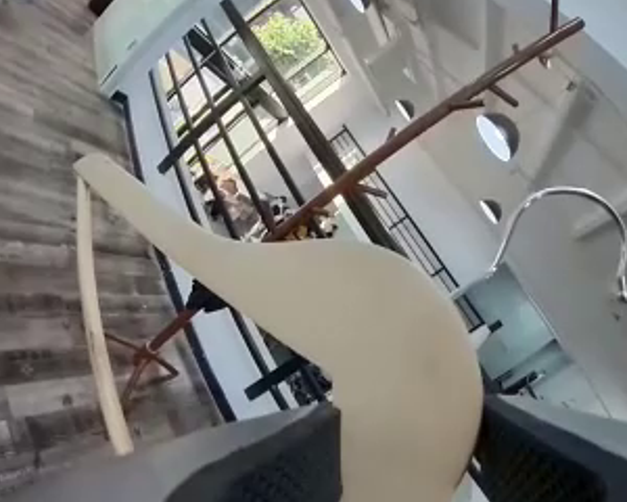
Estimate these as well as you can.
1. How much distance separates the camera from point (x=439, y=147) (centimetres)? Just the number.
656.4
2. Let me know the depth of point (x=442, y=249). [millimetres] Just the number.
6503
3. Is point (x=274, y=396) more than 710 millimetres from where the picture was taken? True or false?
true
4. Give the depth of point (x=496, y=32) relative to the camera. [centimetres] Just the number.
331.2
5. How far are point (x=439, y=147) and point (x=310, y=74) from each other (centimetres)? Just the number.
340.6
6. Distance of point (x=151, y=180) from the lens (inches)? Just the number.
73.0
